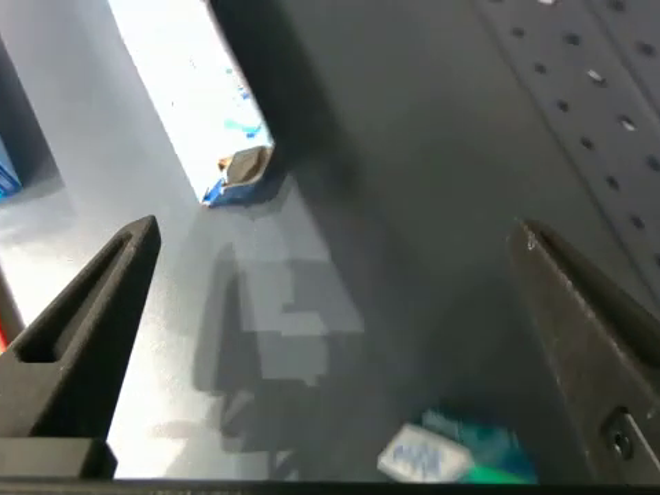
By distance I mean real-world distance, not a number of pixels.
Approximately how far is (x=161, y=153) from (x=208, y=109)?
36 mm

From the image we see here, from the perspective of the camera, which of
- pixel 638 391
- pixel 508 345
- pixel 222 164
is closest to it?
pixel 638 391

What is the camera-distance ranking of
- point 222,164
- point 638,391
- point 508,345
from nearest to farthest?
1. point 638,391
2. point 222,164
3. point 508,345

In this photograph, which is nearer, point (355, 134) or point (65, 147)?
point (65, 147)

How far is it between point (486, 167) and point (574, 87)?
0.184 feet

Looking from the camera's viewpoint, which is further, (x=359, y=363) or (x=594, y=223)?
(x=594, y=223)

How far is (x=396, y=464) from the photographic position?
0.631 ft

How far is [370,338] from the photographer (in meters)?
0.22

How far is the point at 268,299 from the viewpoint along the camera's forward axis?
0.20m

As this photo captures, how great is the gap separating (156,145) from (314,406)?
139mm

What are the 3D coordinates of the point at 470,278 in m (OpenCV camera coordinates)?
(0.072, 0.016, 0.243)

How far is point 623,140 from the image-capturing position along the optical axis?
23.3 centimetres

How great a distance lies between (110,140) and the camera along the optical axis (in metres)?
0.20

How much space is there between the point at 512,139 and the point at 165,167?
19.4 centimetres

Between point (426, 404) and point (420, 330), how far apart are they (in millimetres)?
35

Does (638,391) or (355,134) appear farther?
(355,134)

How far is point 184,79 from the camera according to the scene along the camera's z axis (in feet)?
0.62

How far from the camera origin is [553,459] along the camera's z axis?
232mm

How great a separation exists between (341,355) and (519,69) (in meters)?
0.19

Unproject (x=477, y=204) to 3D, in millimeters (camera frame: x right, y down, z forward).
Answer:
(80, -24, 256)

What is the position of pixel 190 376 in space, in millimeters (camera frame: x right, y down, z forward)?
(-59, 54, 186)

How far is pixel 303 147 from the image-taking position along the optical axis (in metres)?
0.23

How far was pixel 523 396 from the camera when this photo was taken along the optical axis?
23.6cm
